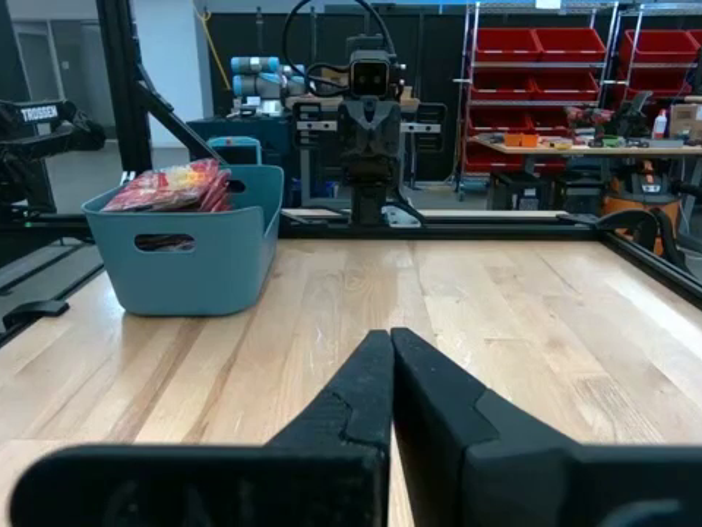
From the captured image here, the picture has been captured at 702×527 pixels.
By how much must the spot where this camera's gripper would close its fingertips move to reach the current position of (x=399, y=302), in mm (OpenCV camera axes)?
(47, 25, 431)

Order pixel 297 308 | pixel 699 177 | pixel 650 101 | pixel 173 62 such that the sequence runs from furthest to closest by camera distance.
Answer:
1. pixel 173 62
2. pixel 650 101
3. pixel 699 177
4. pixel 297 308

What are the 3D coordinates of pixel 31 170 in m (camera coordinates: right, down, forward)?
(-0.522, -0.151, 0.758)

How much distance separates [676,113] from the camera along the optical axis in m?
3.044

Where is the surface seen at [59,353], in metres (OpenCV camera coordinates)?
(-0.272, 0.084, 0.432)

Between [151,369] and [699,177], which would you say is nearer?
[151,369]

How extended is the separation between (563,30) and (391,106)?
12.837ft

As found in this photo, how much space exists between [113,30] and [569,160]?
2855 millimetres

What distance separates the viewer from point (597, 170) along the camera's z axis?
292.6 cm

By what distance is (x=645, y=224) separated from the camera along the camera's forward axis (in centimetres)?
72.8

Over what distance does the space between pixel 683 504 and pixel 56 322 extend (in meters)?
0.563

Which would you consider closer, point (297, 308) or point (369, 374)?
point (369, 374)

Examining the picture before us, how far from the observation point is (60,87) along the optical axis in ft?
13.354

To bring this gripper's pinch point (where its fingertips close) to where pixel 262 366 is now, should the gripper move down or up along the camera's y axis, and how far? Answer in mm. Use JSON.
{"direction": "down", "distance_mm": 72}

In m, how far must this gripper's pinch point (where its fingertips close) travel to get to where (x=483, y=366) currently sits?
0.336

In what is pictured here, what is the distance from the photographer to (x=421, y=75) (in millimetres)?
4178

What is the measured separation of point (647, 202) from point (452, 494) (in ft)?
10.672

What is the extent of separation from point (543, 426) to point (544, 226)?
76.1cm

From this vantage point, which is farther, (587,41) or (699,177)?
(587,41)

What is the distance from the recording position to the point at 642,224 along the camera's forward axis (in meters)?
0.728

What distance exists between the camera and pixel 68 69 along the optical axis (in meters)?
4.158

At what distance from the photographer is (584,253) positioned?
0.686 meters

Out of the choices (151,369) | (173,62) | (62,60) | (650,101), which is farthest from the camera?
(173,62)

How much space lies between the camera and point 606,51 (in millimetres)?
3723

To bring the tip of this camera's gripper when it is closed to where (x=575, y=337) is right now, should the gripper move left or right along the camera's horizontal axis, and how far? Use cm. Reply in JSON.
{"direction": "right", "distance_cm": 21.1}

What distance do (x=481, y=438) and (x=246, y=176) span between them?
2.219ft

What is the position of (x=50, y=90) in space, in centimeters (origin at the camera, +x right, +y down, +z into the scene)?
(-252.9, -145.6, 390.8)
